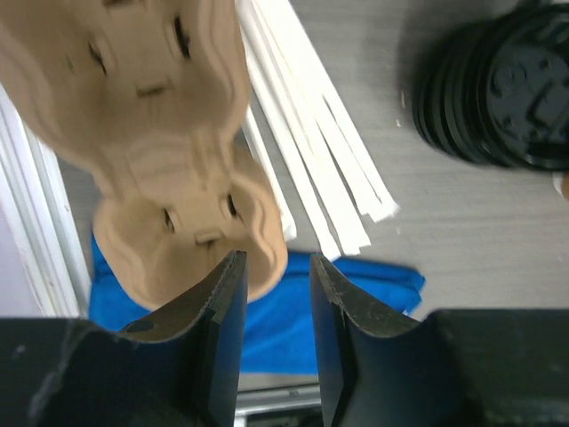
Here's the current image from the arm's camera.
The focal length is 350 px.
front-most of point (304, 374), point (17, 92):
point (17, 92)
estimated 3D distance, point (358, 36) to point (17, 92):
19 centimetres
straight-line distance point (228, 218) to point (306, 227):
8 centimetres
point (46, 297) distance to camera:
30 centimetres
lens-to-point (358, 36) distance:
23 centimetres
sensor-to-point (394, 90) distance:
25 centimetres
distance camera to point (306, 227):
30 centimetres
